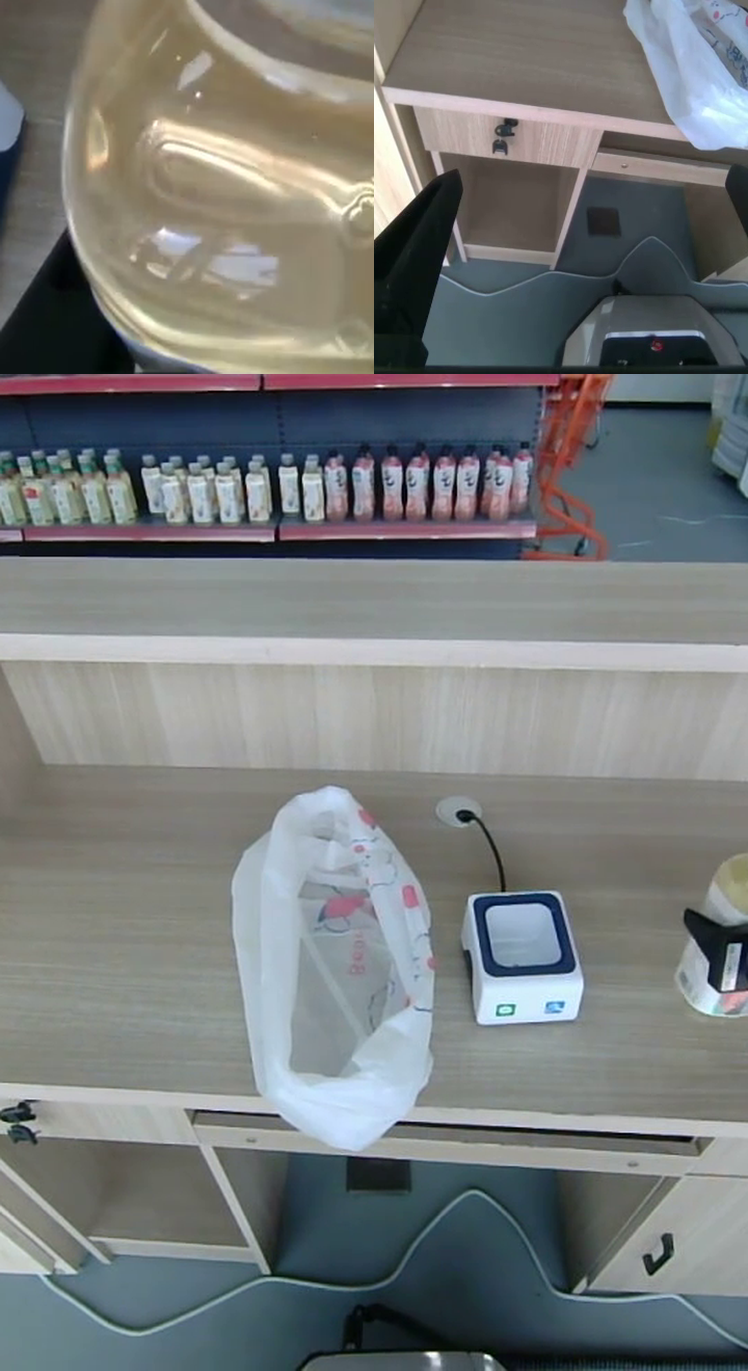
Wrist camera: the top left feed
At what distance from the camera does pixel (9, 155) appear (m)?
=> 0.23 m
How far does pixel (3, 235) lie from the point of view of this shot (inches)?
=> 9 in
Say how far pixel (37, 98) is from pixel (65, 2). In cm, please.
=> 7 cm
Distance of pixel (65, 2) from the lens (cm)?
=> 29 cm
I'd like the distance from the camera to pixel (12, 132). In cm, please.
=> 23 cm
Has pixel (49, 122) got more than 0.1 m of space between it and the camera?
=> yes
